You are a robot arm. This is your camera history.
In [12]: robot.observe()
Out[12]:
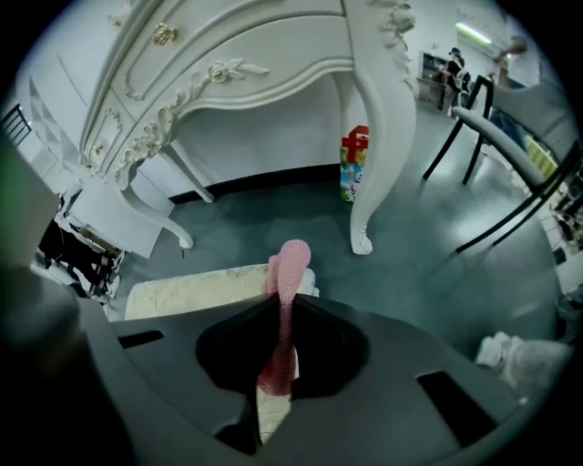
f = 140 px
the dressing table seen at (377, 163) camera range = 19.5 cm
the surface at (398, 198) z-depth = 55.8 cm
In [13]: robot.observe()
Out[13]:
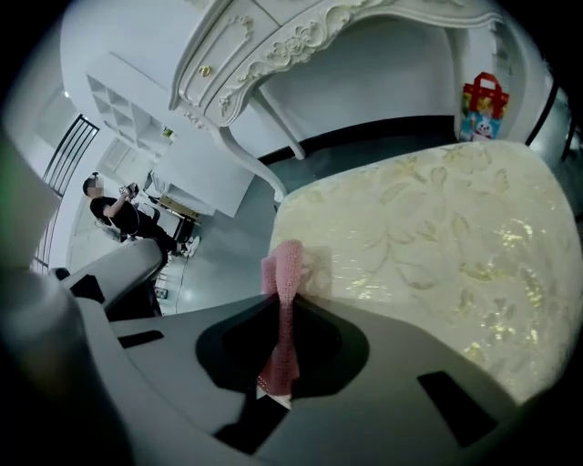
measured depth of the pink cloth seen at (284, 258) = 10.3 cm
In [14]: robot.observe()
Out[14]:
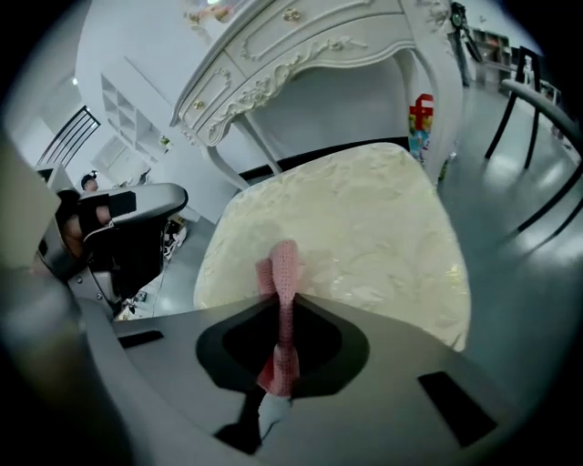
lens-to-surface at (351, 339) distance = 4.7 cm
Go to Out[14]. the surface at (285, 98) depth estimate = 59.4 cm
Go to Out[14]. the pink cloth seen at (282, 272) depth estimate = 10.2 cm
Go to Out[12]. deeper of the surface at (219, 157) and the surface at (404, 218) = the surface at (219, 157)
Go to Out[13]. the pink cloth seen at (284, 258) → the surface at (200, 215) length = 220.9 cm
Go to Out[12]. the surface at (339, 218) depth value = 59.7 cm
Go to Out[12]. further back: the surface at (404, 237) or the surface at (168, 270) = the surface at (168, 270)
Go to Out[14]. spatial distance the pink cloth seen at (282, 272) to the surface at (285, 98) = 88.2 cm
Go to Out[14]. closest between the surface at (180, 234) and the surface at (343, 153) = the surface at (343, 153)
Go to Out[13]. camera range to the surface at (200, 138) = 85.7 cm
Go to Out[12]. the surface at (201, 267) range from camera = 66.1 cm
